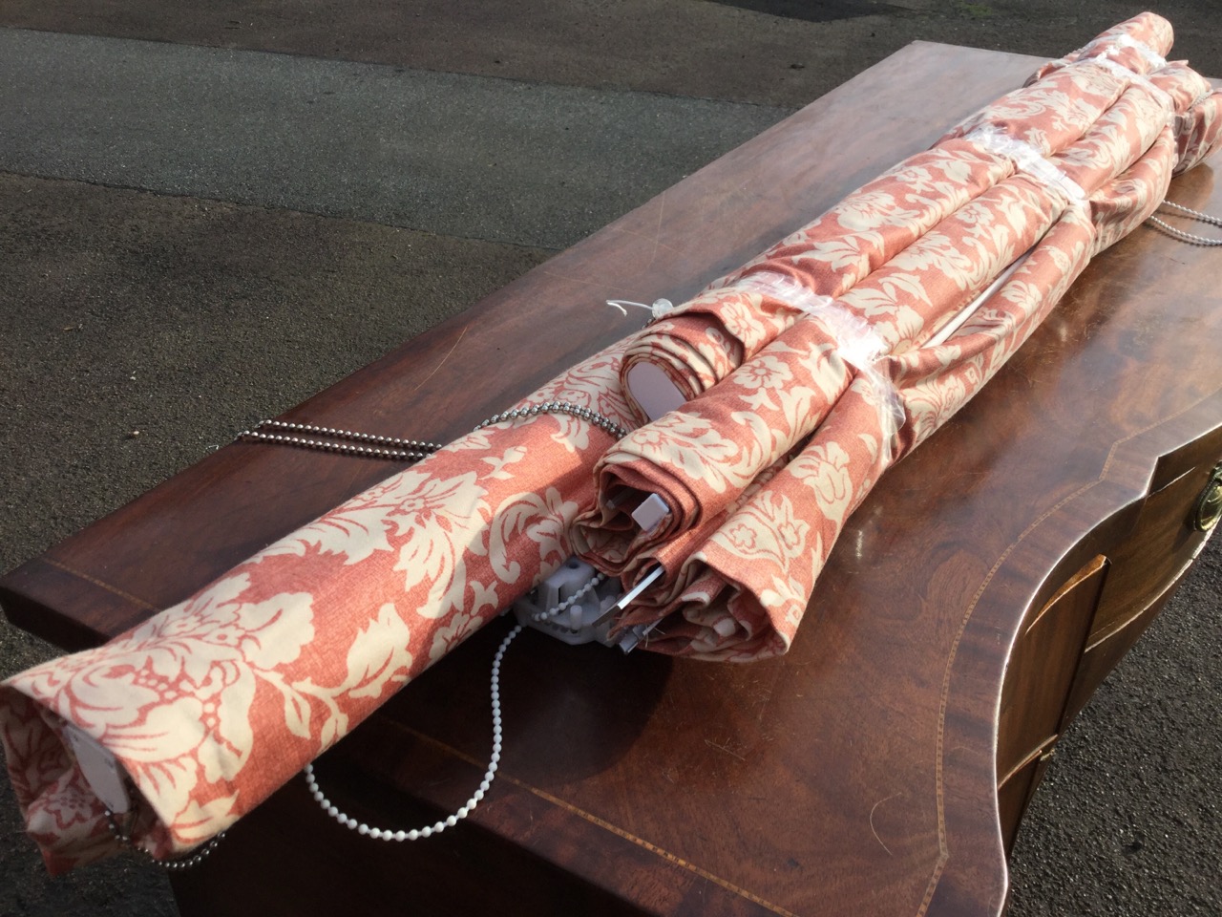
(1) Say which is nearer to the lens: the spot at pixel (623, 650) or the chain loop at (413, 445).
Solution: The spot at pixel (623, 650)
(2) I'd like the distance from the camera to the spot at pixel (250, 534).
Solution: 100.3 centimeters
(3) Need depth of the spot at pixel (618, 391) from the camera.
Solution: 99.8 centimeters
